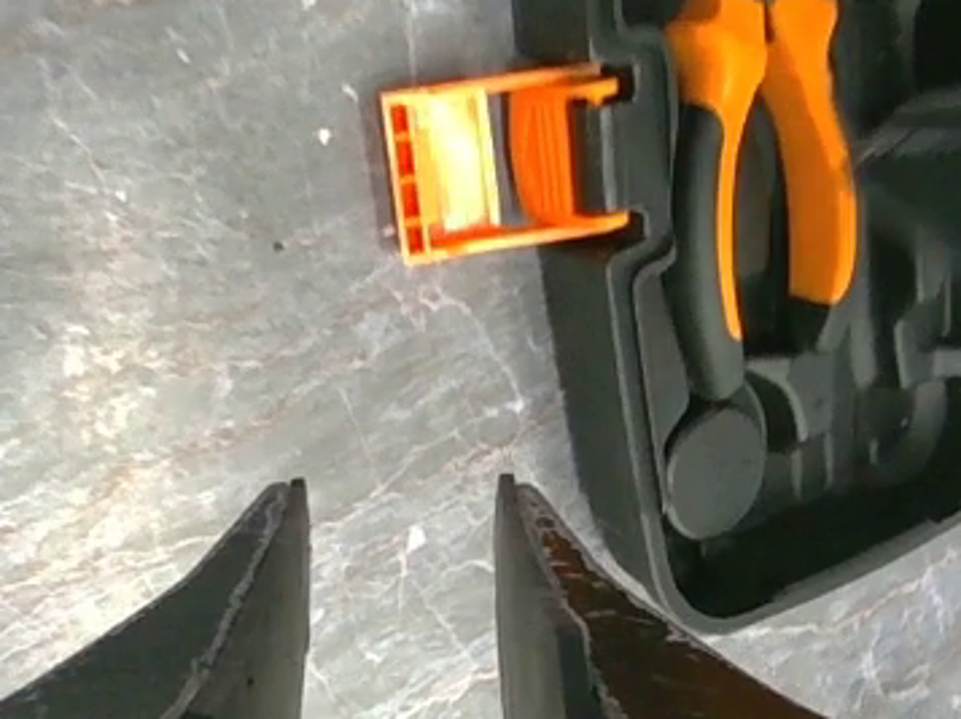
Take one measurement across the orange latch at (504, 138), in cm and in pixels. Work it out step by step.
Real span: about 3.6 cm
Edges: (496, 77), (520, 245)
Span in pixels = sqrt((520 - 496)^2 + (245 - 77)^2) = 170 px
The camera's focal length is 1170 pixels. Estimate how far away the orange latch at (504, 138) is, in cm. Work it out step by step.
Distance = focal length * real span / span in pixels = 1170 * 3.6 / 170 = 24.8 cm
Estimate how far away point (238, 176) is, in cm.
23.6
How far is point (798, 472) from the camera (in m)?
0.328
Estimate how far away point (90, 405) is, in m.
0.231
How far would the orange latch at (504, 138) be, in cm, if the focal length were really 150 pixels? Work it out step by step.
Distance = focal length * real span / span in pixels = 150 * 3.6 / 170 = 3.2 cm
